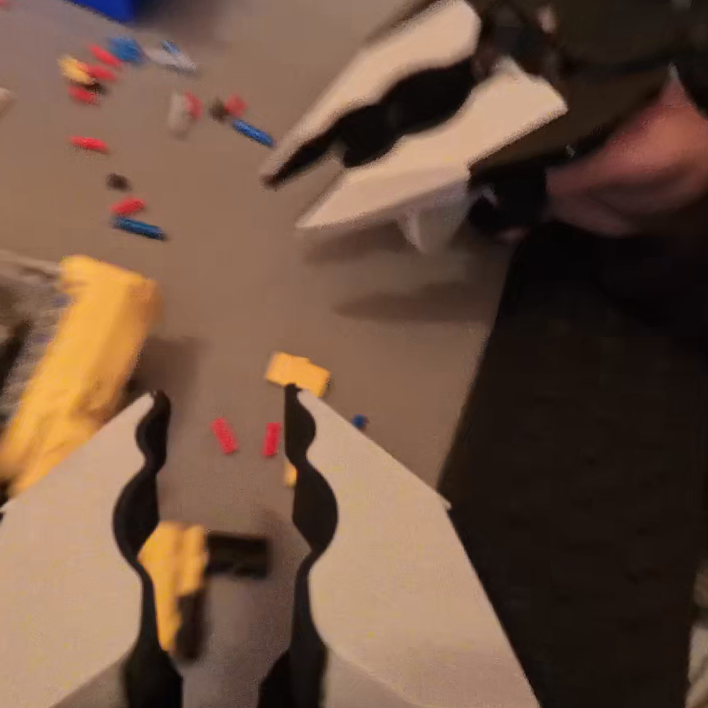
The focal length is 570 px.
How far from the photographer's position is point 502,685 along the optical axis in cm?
6.7

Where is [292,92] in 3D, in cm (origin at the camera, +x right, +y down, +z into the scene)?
(-4.4, -15.1, 37.2)

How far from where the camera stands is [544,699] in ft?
0.218

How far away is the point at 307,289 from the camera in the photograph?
11.46 inches

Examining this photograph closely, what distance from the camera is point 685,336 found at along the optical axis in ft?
1.066

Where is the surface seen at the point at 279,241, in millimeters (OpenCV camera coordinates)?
(-42, -54, 302)

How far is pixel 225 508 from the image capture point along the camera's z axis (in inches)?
8.41

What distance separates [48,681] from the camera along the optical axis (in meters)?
0.056

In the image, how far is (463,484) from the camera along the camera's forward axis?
24.4 centimetres

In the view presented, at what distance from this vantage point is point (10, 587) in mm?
67

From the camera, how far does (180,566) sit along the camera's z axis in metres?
0.189
